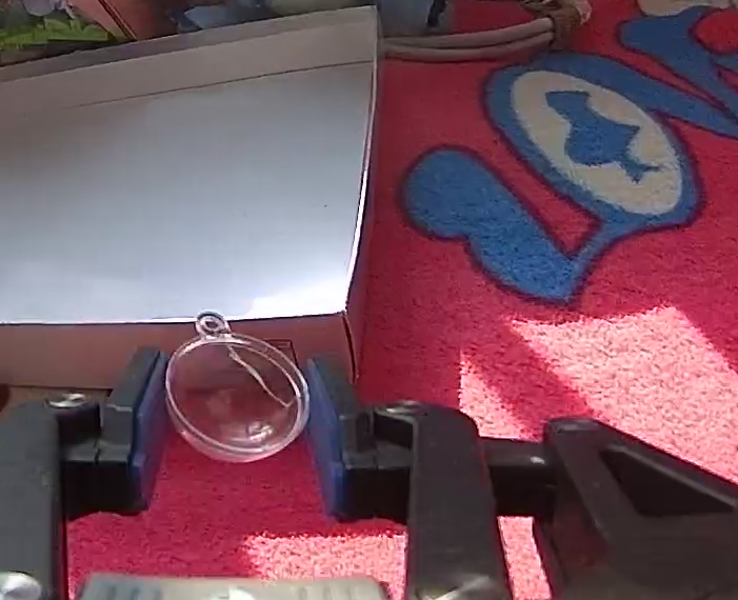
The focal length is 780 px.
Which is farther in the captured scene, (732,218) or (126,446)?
(732,218)

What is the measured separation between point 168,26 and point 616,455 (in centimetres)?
41.7

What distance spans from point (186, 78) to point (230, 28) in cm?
3.9

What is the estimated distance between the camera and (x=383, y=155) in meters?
0.348

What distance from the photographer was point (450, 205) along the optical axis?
1.035 ft

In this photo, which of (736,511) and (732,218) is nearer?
(736,511)

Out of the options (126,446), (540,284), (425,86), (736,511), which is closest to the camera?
(736,511)

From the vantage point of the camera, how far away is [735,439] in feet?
0.698

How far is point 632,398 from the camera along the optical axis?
0.232 m

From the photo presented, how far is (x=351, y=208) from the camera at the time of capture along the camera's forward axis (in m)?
0.322

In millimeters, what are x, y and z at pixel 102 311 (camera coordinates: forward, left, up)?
(298, 104, -6)

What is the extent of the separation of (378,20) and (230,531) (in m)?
0.262

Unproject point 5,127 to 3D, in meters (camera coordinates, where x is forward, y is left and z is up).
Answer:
(0.425, 0.216, 0.100)

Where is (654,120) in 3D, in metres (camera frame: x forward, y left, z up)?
(0.327, -0.129, 0.075)

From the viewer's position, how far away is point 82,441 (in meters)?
0.098

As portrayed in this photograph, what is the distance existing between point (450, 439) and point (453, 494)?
14 mm

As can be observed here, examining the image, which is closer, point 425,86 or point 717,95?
point 717,95

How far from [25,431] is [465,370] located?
182 millimetres

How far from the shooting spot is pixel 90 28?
1.366ft

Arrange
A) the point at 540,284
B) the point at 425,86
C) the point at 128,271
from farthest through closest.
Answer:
the point at 425,86, the point at 128,271, the point at 540,284

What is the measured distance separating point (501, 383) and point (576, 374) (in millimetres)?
24

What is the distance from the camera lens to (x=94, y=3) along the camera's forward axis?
1.306 ft

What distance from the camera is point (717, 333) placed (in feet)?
0.793
